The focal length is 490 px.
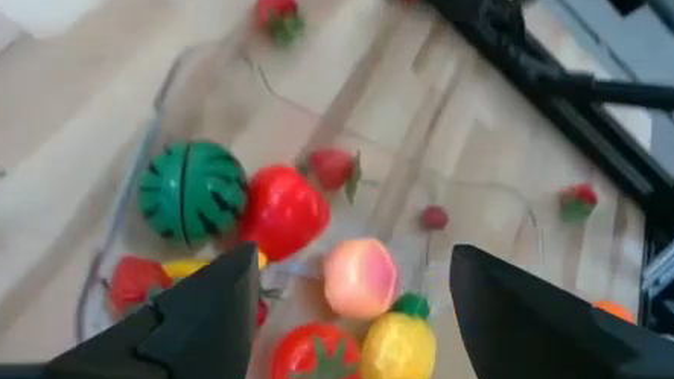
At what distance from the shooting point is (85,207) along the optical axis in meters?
0.285

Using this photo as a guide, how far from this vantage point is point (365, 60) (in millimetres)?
454

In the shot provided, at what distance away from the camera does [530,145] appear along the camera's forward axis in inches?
21.59

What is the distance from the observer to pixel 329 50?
43.4 cm

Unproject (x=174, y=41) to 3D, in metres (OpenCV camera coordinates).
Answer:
(-0.120, -0.109, 0.353)

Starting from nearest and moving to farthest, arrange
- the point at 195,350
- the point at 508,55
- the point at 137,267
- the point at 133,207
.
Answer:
1. the point at 195,350
2. the point at 137,267
3. the point at 133,207
4. the point at 508,55

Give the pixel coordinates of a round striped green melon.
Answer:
[193,192]

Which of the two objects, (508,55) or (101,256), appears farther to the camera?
(508,55)

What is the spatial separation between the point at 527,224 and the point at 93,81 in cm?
40.9

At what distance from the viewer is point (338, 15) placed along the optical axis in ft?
1.492

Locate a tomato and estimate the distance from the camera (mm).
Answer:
[318, 367], 276 mm

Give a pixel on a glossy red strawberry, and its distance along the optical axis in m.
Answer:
[283, 210], 0.293 m

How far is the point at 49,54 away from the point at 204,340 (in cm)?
30.5

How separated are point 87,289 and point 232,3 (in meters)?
0.247

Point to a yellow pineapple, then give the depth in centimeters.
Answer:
(399, 353), 31.6 centimeters

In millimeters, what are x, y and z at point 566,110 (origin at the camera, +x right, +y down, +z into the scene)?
(263, -91, 575)

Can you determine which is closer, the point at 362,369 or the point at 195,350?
the point at 195,350

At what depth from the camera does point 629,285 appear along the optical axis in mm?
559

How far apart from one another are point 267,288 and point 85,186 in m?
0.131

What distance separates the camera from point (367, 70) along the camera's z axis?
0.451 meters

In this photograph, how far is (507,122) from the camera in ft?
1.772
